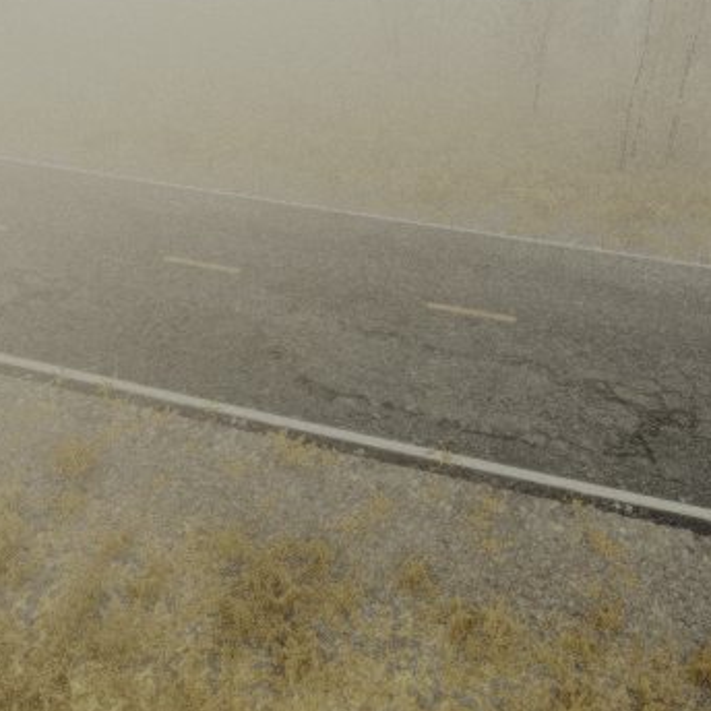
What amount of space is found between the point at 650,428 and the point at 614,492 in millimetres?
1484

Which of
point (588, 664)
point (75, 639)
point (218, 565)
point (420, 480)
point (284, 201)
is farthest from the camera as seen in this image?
point (284, 201)

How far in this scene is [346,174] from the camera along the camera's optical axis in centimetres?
1772

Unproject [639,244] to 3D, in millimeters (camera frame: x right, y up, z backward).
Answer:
(7018, 2723, -15532)

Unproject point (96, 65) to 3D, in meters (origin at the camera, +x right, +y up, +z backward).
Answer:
(-11.19, 12.59, -27.89)

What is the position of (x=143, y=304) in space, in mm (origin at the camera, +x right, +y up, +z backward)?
(-4064, 1078, -13304)

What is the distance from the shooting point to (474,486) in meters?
9.98

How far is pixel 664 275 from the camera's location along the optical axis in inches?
552

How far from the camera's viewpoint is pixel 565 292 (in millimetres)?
13446

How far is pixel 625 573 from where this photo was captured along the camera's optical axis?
29.2ft

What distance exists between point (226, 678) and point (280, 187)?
13.1 metres

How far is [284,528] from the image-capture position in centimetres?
962

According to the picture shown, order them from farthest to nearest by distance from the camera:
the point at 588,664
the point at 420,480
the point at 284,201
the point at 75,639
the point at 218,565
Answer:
1. the point at 284,201
2. the point at 420,480
3. the point at 218,565
4. the point at 75,639
5. the point at 588,664

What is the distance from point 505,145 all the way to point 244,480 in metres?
15.0

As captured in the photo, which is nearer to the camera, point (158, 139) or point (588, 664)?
point (588, 664)

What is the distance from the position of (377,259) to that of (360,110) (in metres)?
10.7

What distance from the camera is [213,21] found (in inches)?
1376

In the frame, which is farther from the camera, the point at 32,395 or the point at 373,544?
the point at 32,395

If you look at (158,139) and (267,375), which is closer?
(267,375)

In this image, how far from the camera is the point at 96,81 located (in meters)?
26.2

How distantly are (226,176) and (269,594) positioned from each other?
515 inches

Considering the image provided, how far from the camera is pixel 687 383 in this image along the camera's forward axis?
36.8 ft

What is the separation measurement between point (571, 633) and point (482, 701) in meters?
1.35
